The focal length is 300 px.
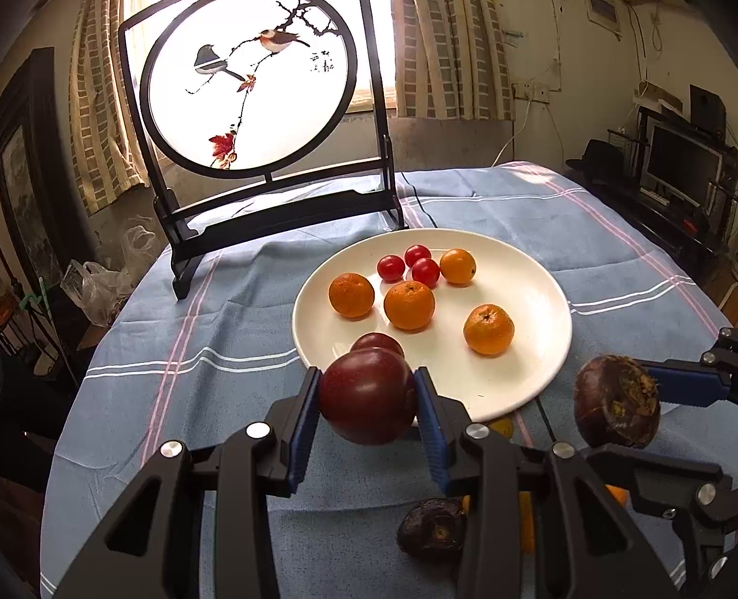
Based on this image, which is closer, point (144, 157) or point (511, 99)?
point (144, 157)

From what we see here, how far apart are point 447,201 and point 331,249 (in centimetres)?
23.4

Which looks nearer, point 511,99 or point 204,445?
point 204,445

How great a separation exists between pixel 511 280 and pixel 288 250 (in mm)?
306

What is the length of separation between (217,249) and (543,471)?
0.476 meters

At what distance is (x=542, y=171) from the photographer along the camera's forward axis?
57.9cm

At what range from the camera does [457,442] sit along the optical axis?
74 mm

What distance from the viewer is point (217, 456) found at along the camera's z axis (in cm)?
6.9

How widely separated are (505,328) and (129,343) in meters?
0.435

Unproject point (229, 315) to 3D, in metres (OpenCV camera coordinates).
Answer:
(-0.159, 0.018, 0.308)

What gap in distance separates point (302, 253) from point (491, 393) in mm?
316

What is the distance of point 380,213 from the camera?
18.98 inches

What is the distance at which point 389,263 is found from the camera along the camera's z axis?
316 mm

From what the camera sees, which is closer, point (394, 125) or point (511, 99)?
point (511, 99)

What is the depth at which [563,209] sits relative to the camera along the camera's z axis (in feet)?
1.439

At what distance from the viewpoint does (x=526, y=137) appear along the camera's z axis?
96.5 cm

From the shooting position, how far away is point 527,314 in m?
0.258

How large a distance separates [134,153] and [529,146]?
1577 mm

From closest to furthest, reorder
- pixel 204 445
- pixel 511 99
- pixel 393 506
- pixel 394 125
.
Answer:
pixel 393 506
pixel 204 445
pixel 511 99
pixel 394 125

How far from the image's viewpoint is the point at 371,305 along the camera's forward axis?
0.282 metres

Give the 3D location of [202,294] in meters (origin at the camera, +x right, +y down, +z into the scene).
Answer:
(-0.229, -0.007, 0.361)

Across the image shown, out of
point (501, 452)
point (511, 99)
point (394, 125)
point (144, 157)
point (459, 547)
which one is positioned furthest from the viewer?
point (394, 125)

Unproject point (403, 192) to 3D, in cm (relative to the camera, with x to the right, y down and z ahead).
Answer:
(6.6, -20.1, 52.8)
